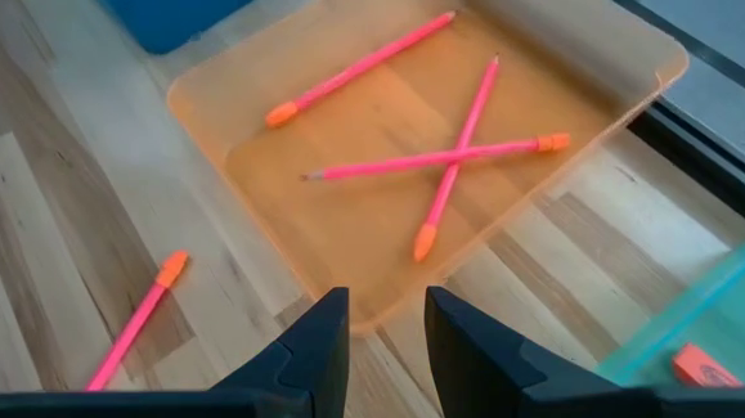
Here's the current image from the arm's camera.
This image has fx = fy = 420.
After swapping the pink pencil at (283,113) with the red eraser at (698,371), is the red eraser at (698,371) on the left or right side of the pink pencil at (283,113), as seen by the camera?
left
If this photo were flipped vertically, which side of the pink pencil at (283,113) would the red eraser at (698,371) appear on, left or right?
right
